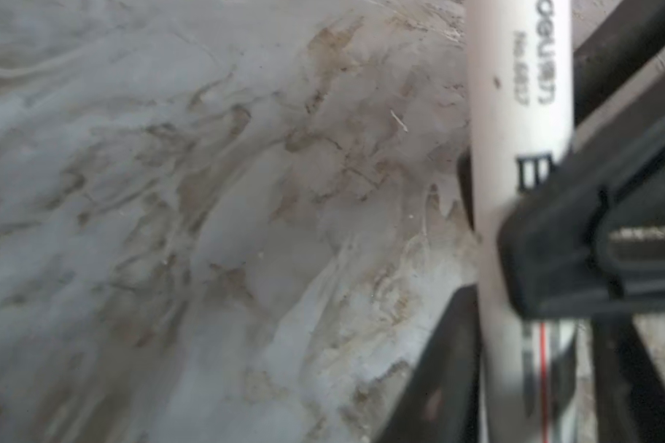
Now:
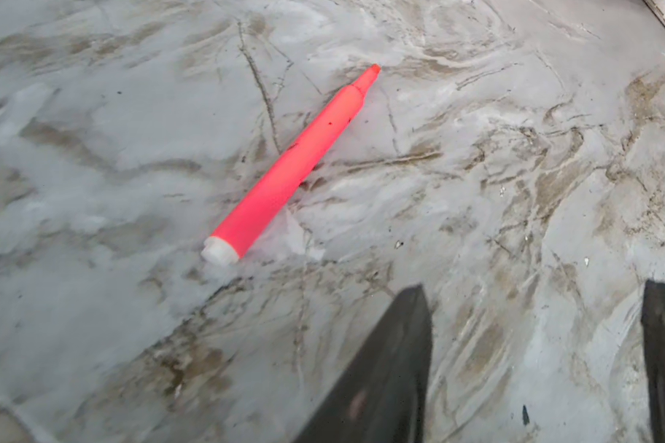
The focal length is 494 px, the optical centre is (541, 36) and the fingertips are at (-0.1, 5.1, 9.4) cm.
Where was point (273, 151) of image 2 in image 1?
out of view
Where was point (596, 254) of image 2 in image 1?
[275, 241]
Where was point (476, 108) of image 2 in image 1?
[65, 121]
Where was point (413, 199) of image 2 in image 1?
out of view
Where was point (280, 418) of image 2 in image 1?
out of view
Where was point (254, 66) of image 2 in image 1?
out of view
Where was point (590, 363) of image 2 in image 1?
[272, 369]
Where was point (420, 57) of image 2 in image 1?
out of view
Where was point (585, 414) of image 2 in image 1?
[266, 429]
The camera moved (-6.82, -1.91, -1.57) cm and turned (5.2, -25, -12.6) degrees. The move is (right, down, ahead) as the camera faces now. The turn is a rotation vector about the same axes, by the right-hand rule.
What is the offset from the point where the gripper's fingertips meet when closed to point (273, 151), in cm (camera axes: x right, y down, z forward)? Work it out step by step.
In image 1: out of view, so can't triangulate
Depth ≈ 24.8 cm
Right of the camera ≈ -13.4 cm
Down from the camera ≈ 5.4 cm
Offset = (right, down, depth) − fingertips = (-13.4, 5.4, 24.8) − (-0.1, 5.1, 9.4) = (-13.3, 0.3, 15.4) cm
Between the fingers? no
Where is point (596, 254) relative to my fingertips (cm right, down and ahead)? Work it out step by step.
In image 1: (275, 241)
Lens distortion: small
With the camera's turn undone = (275, 241) rotated by (-5.2, 25, 12.6) degrees = (469, 228)
Parallax in x = 469 − 596 = -127 px
Pixels from centre = 469 − 541 = -72 px
Depth = (focal length × move right − pixels from centre × move ahead) ÷ parallax = (494 × (-6.82) − (-72) × (-1.57)) ÷ (-127) = (-3369.08 − 113.04) ÷ (-127) = -3482.12 ÷ (-127) = 27.4 cm
Right of the camera ≈ 3.1 cm
Down from the camera ≈ 11.3 cm
Offset = (right, down, depth) − fingertips = (3.1, 11.3, 27.4) − (-0.1, 5.1, 9.4) = (3.2, 6.2, 18.0) cm
Between the fingers? no
